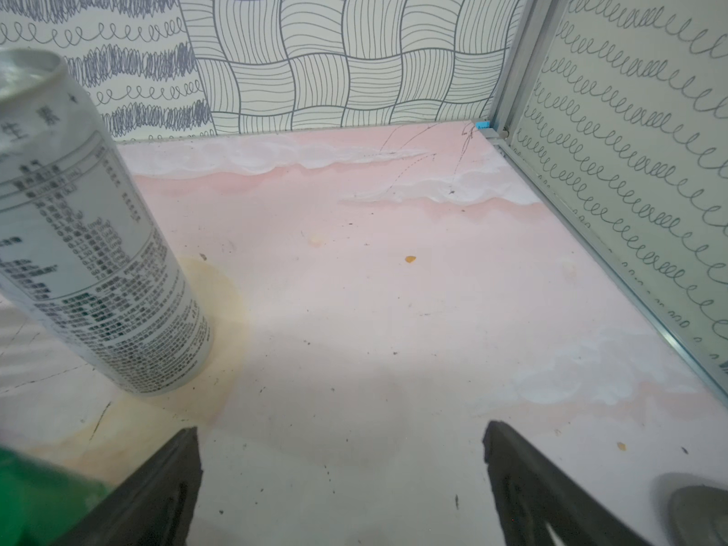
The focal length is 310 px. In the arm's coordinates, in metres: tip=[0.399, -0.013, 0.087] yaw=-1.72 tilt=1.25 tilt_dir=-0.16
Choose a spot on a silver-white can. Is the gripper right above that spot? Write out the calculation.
Silver-white can: at (23, 196)
Going straight down, the gripper lands at: (340, 494)
Offset right in the image: about -0.089 m
Offset up in the image: about 0.041 m
Image right, in the arm's axes = (cos(yaw), sin(yaw)) = (cos(-1.72), sin(-1.72)) = (-0.149, -0.989)
Image up, in the arm's axes = (-sin(yaw), cos(yaw)) = (0.989, -0.149)
Move = offset right * image right + offset up * image up = -0.089 * (-0.149, -0.989) + 0.041 * (0.989, -0.149) = (0.054, 0.082) m
New position = tip + move = (0.399, -0.013) + (0.054, 0.082) = (0.453, 0.069) m
Length of the move = sqrt(0.054^2 + 0.082^2) = 0.098 m
Lined up (within 0.02 m)? 0.098 >= 0.02, so no
